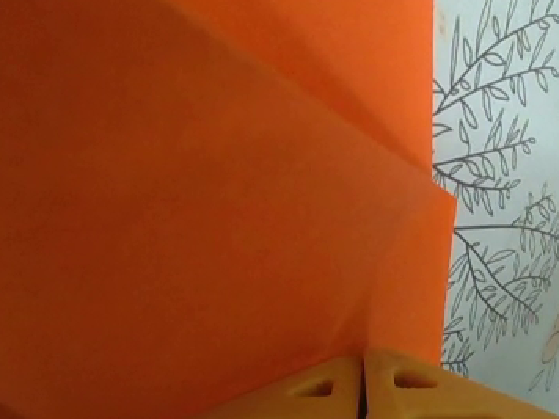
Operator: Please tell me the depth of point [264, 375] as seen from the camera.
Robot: It's roughly 8.0 centimeters from the lens.
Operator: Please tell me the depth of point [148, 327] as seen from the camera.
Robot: It's roughly 6.6 centimeters from the lens.
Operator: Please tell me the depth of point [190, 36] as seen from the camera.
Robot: It's roughly 5.6 centimeters from the lens.
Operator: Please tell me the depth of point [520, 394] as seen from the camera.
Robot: It's roughly 14.9 centimeters from the lens.
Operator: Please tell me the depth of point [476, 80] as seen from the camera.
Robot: It's roughly 9.0 centimeters from the lens.
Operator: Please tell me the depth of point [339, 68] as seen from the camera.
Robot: It's roughly 6.8 centimeters from the lens.
